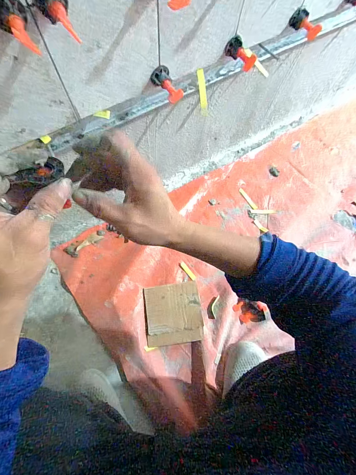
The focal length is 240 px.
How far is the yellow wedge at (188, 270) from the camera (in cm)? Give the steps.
Endpoints: (180, 262), (195, 280)
Actual span ~ 6.6 cm
Apparent span = sqrt((195 - 180)**2 + (280 - 262)**2) = 23 px
Distance from the camera = focal length * actual span / apparent span = 240 * 6.6 / 23 = 68.9 cm
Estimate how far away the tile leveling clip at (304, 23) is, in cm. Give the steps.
Endpoints: (292, 14), (319, 34)
Actual span ~ 6.2 cm
Apparent span = sqrt((319 - 292)**2 + (34 - 14)**2) = 34 px
Distance from the camera = focal length * actual span / apparent span = 240 * 6.2 / 34 = 43.8 cm
